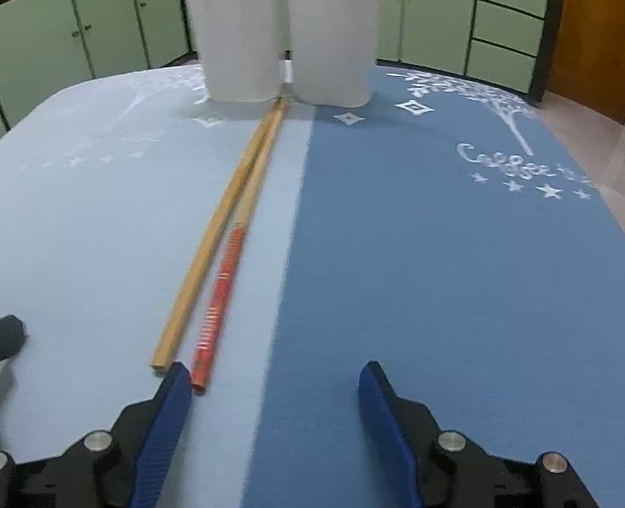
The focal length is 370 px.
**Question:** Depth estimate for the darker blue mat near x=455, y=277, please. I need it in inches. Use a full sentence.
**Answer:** The distance between the lens and the darker blue mat near x=455, y=277 is 6.3 inches.

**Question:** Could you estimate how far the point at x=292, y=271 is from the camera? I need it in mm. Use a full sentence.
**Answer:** The camera is separated from the point at x=292, y=271 by 162 millimeters.

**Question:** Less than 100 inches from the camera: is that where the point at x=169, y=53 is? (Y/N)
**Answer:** Y

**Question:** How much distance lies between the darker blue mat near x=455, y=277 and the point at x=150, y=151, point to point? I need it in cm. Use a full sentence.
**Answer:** The point at x=150, y=151 lies at a distance from the darker blue mat near x=455, y=277 of about 21.1 centimeters.

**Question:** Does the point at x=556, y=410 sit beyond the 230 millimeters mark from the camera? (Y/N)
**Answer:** N

